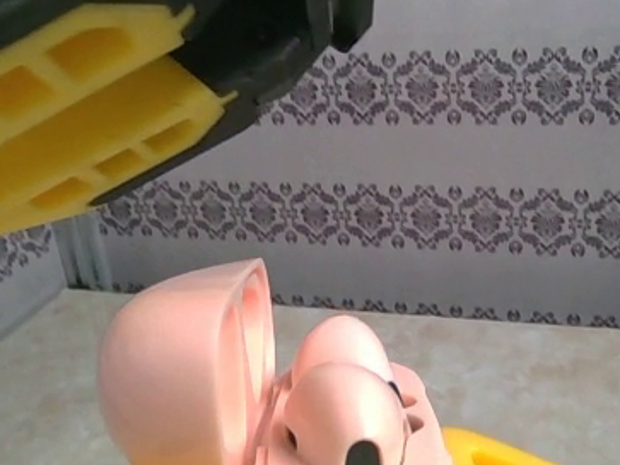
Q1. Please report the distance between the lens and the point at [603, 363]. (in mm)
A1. 545 millimetres

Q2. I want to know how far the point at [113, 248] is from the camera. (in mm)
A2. 823 millimetres

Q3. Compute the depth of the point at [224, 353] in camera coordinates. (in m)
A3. 0.069 metres

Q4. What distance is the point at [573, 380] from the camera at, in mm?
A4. 528 millimetres

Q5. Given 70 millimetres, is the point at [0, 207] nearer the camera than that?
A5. nope

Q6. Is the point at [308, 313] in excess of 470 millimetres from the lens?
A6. yep

